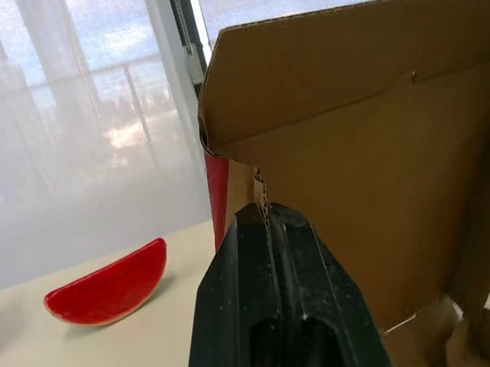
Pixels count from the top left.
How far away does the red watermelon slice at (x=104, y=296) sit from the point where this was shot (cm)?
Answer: 38.7 centimetres.
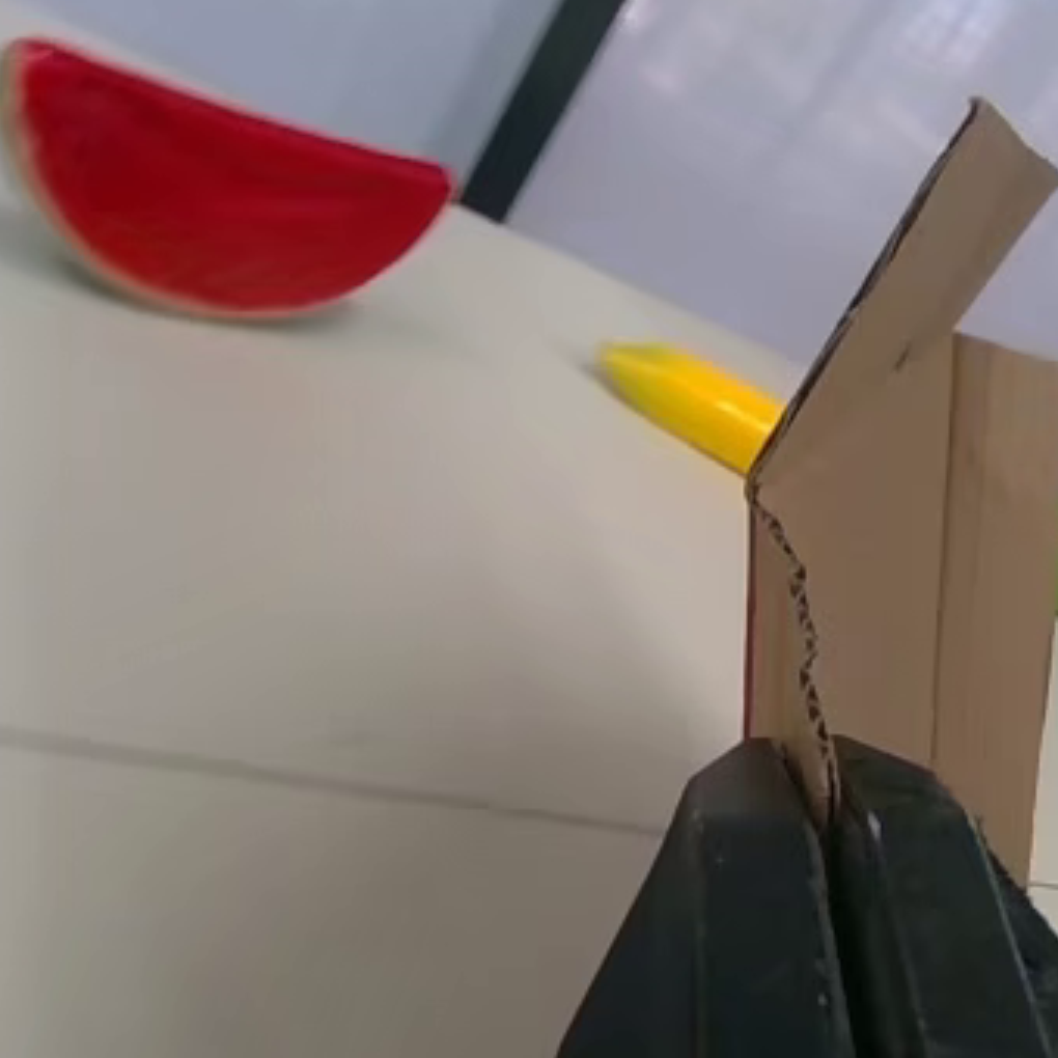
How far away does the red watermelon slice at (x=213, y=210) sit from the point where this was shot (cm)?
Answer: 37.1 centimetres.
